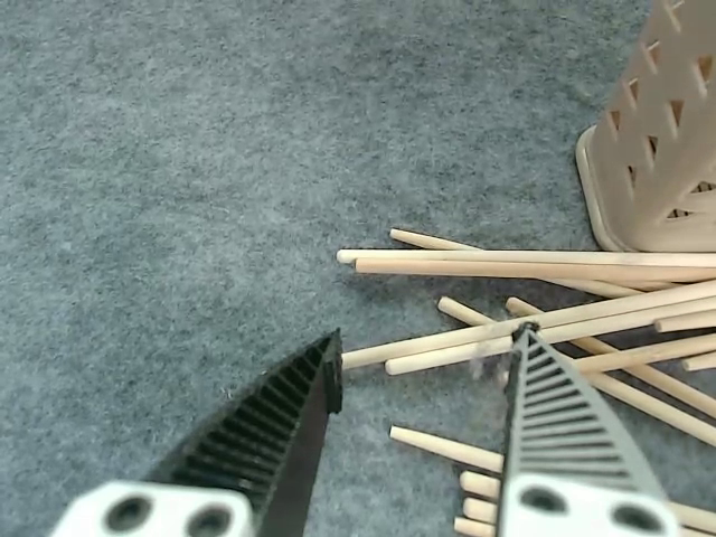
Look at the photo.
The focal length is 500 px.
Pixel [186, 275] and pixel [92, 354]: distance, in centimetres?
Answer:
Straight line: 4.5 centimetres.
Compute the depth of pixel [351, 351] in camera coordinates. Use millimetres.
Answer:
180 millimetres from the camera.
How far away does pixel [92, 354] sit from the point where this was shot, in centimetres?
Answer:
The depth is 19.2 centimetres.
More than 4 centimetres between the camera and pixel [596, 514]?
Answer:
yep
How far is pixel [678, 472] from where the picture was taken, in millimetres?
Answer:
It's roughly 163 millimetres from the lens.
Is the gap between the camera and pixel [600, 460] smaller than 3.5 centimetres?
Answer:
nope
